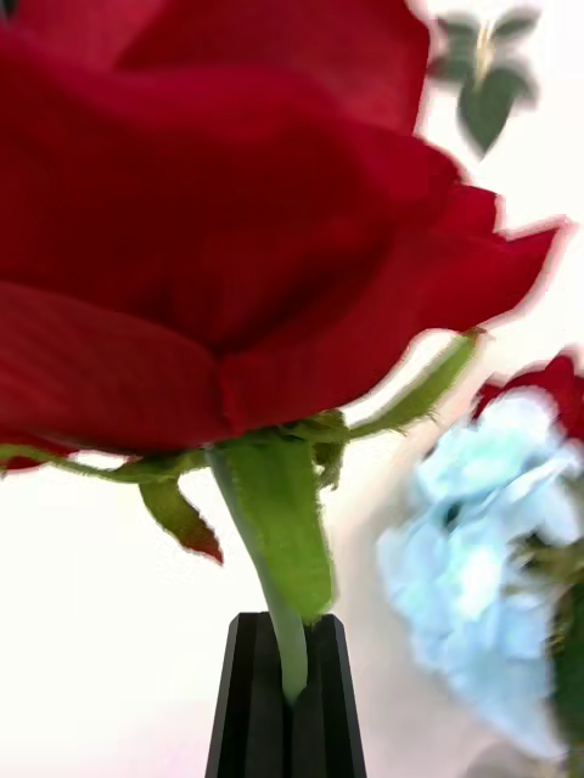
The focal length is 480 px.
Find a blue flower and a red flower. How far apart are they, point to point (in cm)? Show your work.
Blue flower: pixel (459, 579), depth: about 23.4 cm
Red flower: pixel (560, 379), depth: about 28.0 cm
Gap across the image: about 12.5 cm
Depth gap = 28.0 - 23.4 = 4.6 cm
Distance = sqrt(gap across the image^2 + depth gap^2) = sqrt(12.5^2 + 4.6^2) = 13.3 cm
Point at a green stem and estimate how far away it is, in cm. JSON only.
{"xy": [297, 678], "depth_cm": 9.0}
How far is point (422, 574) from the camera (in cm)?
25.4
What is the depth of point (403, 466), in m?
0.33
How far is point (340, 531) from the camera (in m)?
0.31
